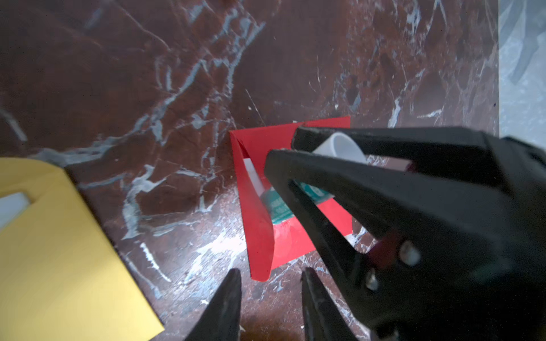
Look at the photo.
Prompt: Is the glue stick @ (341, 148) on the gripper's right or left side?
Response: right

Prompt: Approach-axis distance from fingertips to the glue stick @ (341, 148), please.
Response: approximately 1.8 centimeters

